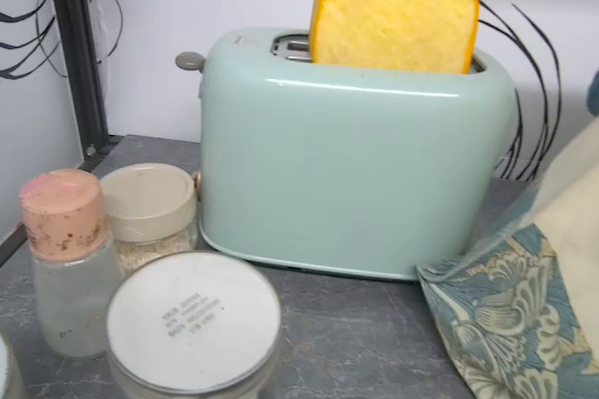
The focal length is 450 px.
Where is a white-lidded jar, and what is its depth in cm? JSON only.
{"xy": [197, 316], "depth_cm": 21.0}
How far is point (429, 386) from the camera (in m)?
0.296
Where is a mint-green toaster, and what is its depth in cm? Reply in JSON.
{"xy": [347, 164], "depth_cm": 31.4}
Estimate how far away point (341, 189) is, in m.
0.324
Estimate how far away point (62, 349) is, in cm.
30.7
